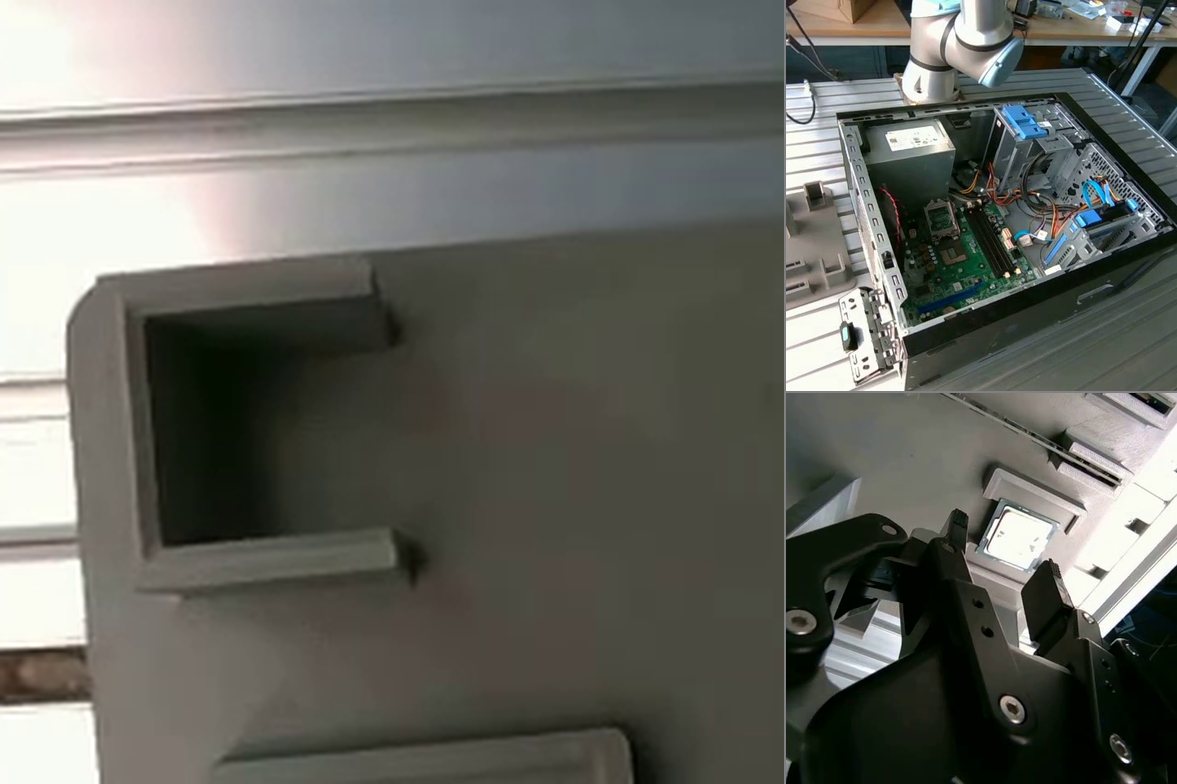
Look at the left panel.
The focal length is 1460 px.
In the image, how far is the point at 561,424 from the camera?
21.1 centimetres

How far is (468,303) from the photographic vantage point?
0.21m

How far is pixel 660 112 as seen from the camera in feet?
0.74

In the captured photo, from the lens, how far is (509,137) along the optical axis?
227 mm

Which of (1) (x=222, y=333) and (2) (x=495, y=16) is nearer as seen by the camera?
(1) (x=222, y=333)

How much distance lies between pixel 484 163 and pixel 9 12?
0.250ft

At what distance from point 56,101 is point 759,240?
0.11m

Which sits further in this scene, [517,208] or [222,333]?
[517,208]

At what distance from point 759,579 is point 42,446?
0.11 m

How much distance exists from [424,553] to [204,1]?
3.59 inches

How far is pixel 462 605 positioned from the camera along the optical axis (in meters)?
0.21

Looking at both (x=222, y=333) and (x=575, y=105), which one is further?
(x=575, y=105)

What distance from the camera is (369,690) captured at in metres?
0.21

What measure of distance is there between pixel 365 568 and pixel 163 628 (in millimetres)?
49

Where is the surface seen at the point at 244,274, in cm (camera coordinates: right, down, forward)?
(-1.8, -1.4, 18.1)

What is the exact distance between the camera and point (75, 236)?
0.741 feet

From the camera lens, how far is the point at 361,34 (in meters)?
0.23

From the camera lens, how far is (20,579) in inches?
8.67

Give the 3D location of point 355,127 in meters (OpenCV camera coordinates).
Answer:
(-0.005, -0.040, 0.227)

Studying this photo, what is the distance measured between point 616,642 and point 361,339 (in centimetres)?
5.6

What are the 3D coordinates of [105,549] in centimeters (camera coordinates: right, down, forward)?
(-4.1, 2.3, 21.3)
